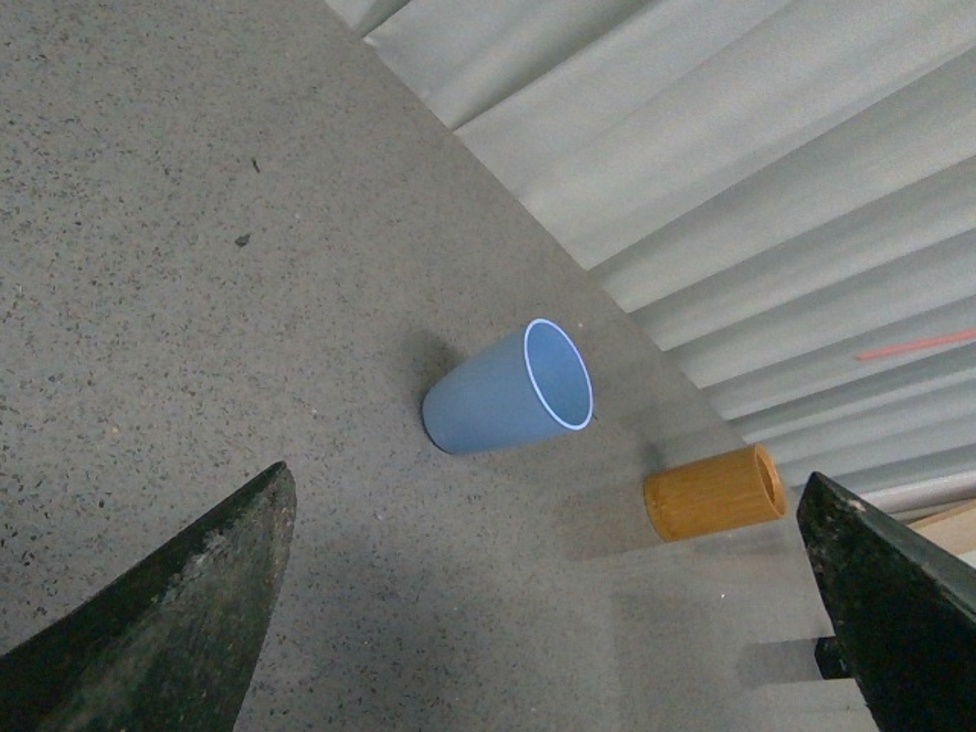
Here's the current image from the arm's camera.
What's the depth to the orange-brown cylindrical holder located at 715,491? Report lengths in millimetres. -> roughly 628 mm
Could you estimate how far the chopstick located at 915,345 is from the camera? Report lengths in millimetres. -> roughly 861 mm
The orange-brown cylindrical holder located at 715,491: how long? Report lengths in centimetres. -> roughly 14.4 cm
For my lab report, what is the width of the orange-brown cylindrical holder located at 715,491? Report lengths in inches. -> roughly 3.0 in
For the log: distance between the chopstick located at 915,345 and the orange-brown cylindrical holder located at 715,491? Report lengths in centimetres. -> roughly 47.2 cm
